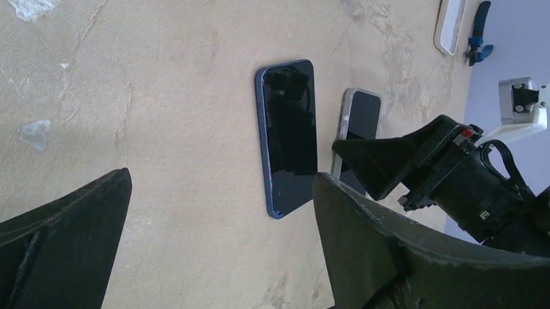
Prompt: How far are the tips of the gripper jaws from the phone seen at column 283, row 81? Use a full sentence.
Response: Distance from the claw tips to the phone seen at column 283, row 81 is estimated at 7 inches.

